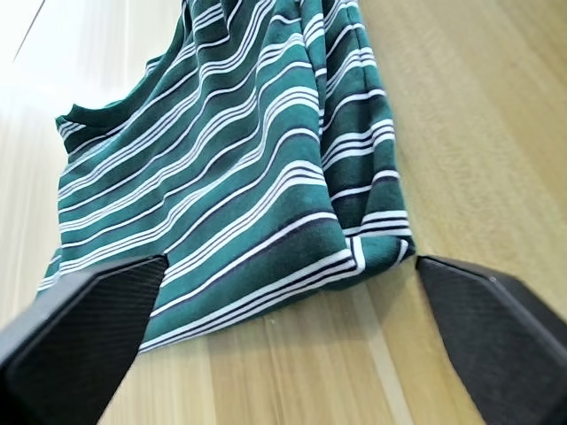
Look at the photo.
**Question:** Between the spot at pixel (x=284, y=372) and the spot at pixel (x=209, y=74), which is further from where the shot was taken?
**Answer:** The spot at pixel (x=209, y=74)

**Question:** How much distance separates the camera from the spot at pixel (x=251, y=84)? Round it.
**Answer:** 17 centimetres

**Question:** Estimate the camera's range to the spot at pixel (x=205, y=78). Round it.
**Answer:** 18 centimetres

